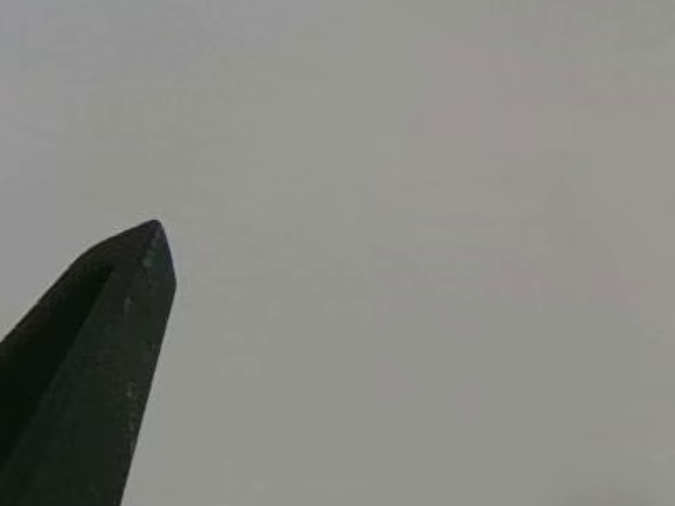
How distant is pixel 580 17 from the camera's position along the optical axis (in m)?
0.32

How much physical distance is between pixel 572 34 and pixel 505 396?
0.14 metres

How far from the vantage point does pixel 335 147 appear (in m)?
0.30

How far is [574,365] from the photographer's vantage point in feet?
0.73

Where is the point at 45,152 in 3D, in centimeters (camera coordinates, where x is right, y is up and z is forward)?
(-8.3, 2.9, 32.5)

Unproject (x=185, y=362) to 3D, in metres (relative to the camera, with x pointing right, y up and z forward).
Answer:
(-0.033, -0.025, 0.251)

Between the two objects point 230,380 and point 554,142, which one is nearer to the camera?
point 230,380

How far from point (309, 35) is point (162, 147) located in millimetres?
62

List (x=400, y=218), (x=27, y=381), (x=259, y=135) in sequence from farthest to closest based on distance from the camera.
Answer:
(x=259, y=135), (x=400, y=218), (x=27, y=381)

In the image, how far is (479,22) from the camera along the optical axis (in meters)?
0.33

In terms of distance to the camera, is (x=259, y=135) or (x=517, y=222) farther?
(x=259, y=135)

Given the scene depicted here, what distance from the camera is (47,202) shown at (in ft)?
1.01

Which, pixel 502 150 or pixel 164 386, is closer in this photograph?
pixel 164 386

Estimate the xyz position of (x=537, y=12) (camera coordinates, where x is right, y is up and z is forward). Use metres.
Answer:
(0.061, 0.073, 0.324)

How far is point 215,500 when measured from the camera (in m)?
0.22

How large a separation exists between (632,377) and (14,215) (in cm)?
17.6

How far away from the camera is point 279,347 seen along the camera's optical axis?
0.25 metres

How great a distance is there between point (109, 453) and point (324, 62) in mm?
236

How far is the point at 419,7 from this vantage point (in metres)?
0.34

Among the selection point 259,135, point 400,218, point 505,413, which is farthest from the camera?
point 259,135

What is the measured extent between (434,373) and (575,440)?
0.04 metres

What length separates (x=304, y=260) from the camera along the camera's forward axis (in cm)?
26.6
